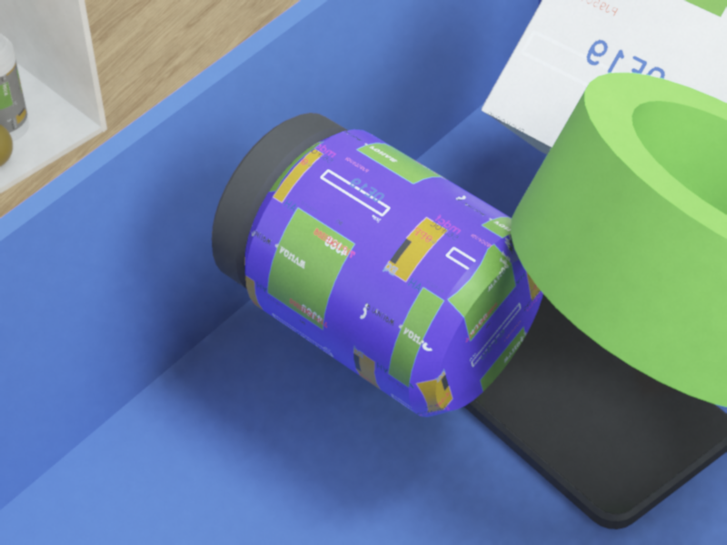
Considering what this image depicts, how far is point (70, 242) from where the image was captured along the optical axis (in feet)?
1.899

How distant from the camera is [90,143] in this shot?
207.6 cm

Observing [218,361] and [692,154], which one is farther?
[218,361]

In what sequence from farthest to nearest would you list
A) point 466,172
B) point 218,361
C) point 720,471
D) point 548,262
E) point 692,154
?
point 466,172 > point 218,361 > point 720,471 > point 692,154 > point 548,262

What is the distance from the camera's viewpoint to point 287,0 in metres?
2.258

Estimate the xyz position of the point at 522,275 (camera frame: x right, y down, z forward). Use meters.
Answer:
(0.050, 0.001, 0.546)

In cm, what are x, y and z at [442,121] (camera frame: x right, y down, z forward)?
(3.4, -6.6, 74.5)

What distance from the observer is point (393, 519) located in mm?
614

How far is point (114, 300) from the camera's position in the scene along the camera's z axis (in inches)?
24.22

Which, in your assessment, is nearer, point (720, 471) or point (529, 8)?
point (720, 471)

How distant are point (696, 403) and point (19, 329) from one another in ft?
0.812

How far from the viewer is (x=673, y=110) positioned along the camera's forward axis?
0.543 meters

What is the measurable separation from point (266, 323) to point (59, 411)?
0.097 metres

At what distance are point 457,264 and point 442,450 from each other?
128mm

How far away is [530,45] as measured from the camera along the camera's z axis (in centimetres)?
62.2

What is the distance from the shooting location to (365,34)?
26.11 inches

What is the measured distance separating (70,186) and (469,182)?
219 millimetres

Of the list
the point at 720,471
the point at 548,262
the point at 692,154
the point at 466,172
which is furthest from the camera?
the point at 466,172

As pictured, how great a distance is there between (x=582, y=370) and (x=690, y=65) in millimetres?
125

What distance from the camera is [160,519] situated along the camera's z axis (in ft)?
2.022

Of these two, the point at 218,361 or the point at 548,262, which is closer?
the point at 548,262

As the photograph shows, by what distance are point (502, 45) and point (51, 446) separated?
271mm

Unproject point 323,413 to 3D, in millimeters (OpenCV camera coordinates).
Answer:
(-15, 53, 648)
